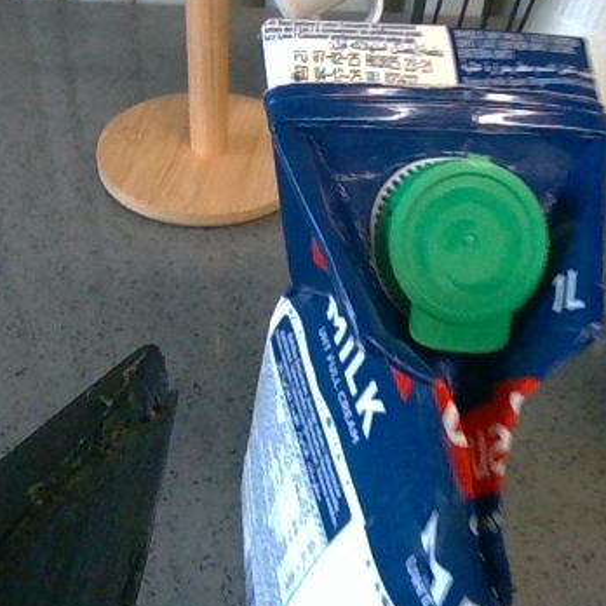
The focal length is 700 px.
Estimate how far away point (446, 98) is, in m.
0.128
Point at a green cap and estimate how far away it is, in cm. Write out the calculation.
Position in the image: (464, 246)
Endpoints: (462, 159), (462, 350)
Size in the image = 350 - 159 = 191 px
Real size ~ 3.3 cm
Distance from the camera = focal length * real size / size in the image = 700 * 3.3 / 191 = 12.1 cm
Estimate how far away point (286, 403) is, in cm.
19.0
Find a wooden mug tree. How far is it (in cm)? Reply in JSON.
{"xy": [185, 159], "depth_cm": 40.4}
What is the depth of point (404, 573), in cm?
13.5
